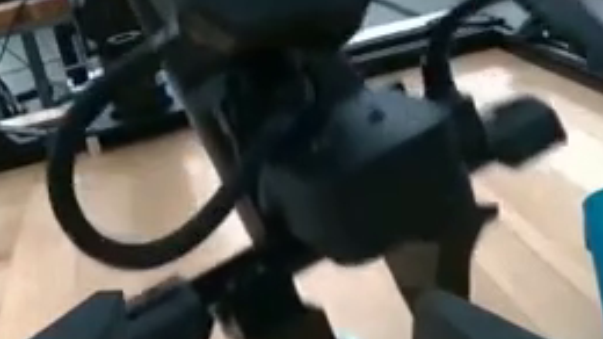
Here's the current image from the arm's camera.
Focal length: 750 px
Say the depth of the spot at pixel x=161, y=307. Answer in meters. about 0.246 meters
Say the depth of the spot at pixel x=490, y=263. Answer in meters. about 0.439 meters
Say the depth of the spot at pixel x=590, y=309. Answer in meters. about 0.385 meters
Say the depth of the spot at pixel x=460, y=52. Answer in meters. about 0.823 meters
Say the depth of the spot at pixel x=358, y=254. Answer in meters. about 0.222 meters
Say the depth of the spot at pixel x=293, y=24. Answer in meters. about 0.196 meters
